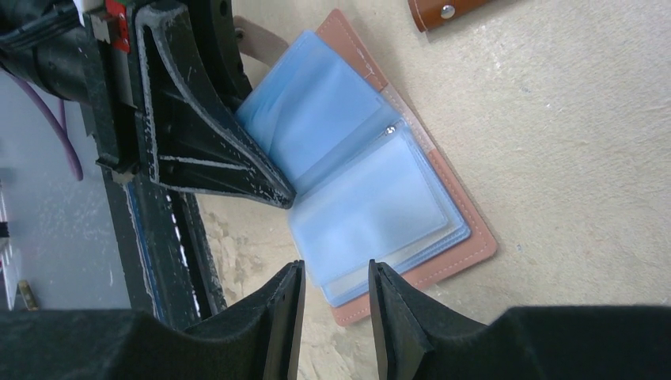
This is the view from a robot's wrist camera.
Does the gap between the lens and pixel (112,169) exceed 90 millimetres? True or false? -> true
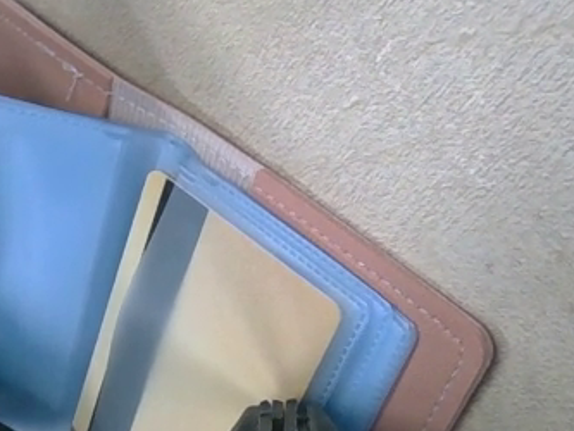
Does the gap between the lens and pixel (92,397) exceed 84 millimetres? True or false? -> true
